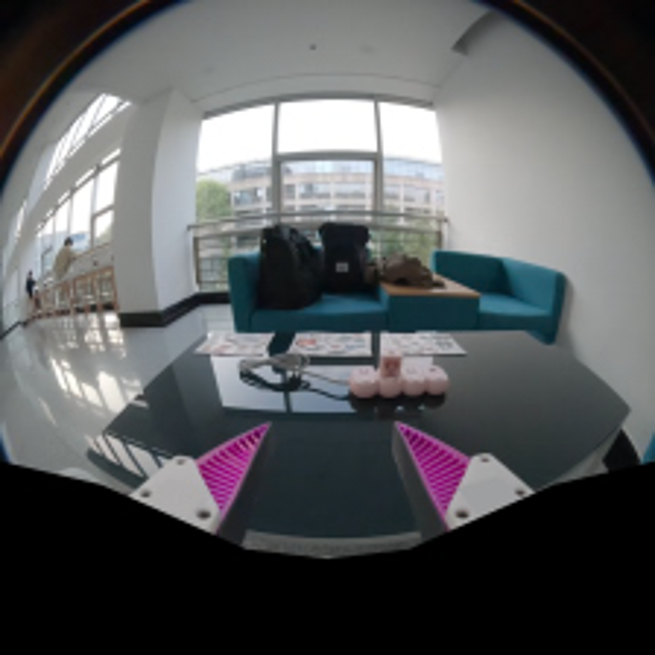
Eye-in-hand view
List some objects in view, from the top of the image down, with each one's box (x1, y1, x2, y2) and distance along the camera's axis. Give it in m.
black backpack: [319, 222, 368, 292]; 1.445 m
black backpack: [257, 225, 322, 310]; 1.091 m
teal sofa: [430, 251, 564, 342]; 1.461 m
teal sofa: [228, 251, 386, 333]; 1.082 m
brown bag: [377, 254, 442, 287]; 1.132 m
wooden side table: [377, 275, 480, 333]; 1.049 m
pink box: [380, 348, 404, 377]; 0.452 m
grey cable: [240, 354, 348, 386]; 0.536 m
pink power strip: [348, 363, 450, 398]; 0.456 m

